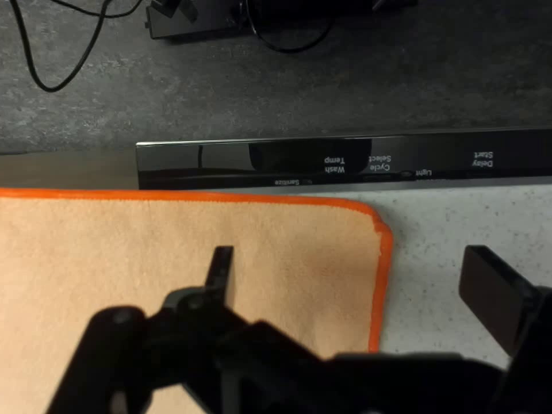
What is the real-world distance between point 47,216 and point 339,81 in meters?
0.964

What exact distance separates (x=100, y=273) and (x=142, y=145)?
9.7 cm

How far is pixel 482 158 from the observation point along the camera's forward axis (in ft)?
0.920

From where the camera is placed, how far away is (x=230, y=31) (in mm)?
1062

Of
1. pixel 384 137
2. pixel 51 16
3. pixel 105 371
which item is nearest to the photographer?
pixel 105 371

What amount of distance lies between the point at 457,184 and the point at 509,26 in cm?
104.6

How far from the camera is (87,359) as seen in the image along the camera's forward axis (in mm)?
92

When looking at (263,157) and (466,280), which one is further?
(263,157)

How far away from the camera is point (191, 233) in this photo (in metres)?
0.224

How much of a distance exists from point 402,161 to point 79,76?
3.432 ft

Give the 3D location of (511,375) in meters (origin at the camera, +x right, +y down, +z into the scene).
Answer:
(0.044, 0.032, 0.080)

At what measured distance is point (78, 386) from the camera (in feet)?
0.276

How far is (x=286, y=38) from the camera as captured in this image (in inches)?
41.33

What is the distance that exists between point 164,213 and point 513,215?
7.19 inches

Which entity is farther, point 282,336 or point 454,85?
point 454,85

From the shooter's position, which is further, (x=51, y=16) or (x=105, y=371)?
(x=51, y=16)

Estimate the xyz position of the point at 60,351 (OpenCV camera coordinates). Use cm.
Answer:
(-12.3, 8.3, 23.8)

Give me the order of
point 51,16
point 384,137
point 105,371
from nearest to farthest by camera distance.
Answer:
point 105,371, point 384,137, point 51,16

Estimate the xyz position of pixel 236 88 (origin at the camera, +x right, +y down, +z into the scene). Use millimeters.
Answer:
(-104, -306, 1089)

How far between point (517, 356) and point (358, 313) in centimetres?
14.5

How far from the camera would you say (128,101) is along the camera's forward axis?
109.6cm

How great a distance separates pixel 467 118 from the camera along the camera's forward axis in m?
1.098

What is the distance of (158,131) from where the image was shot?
111.1 cm
